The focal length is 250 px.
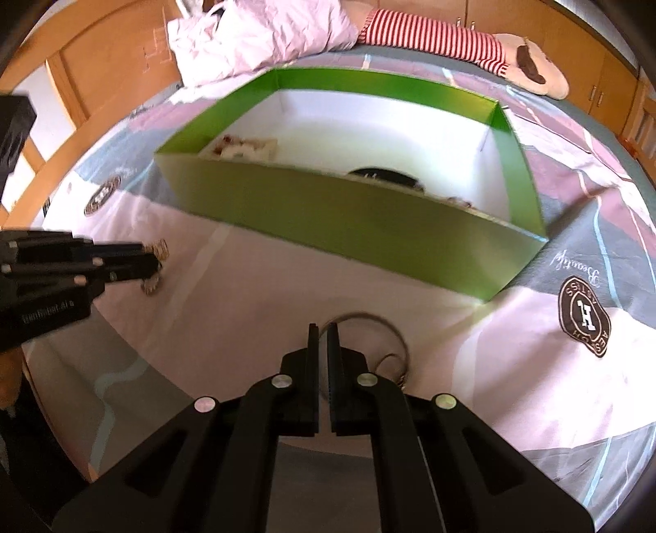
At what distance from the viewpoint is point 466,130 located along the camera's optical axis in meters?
0.226

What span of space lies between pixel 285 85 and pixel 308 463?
384 mm

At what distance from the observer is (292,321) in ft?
0.515

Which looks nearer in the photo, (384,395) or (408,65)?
(384,395)

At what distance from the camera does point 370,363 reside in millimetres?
140

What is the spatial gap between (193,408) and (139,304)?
16.0cm

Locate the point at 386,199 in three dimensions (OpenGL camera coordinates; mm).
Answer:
(30, 33, -117)

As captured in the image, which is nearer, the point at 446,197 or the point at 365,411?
the point at 365,411

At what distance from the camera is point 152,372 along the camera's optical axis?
5.57 inches

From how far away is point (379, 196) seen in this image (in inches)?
4.61

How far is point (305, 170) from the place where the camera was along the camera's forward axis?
121mm

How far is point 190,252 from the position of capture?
0.633ft

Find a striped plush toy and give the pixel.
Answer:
(472, 45)

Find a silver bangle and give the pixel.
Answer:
[369, 324]

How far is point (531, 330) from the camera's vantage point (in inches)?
5.30

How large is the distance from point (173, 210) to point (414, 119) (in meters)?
0.287

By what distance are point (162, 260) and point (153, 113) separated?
538 millimetres

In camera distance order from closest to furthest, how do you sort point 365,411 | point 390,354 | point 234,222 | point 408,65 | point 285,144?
point 365,411, point 390,354, point 234,222, point 285,144, point 408,65

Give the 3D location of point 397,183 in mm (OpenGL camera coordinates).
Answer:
(59, 68, -190)
